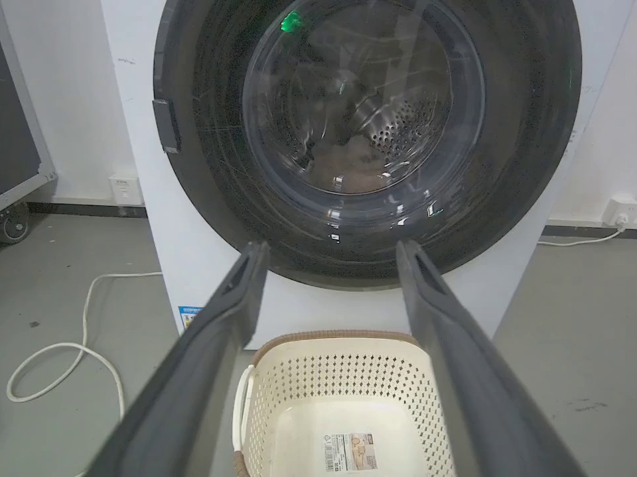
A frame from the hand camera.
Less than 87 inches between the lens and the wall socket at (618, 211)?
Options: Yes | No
Yes

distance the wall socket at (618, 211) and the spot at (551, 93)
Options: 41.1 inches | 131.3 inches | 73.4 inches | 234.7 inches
41.1 inches

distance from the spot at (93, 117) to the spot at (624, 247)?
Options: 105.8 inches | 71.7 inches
71.7 inches

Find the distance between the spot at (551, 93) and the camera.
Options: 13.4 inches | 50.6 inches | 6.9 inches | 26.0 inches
13.4 inches

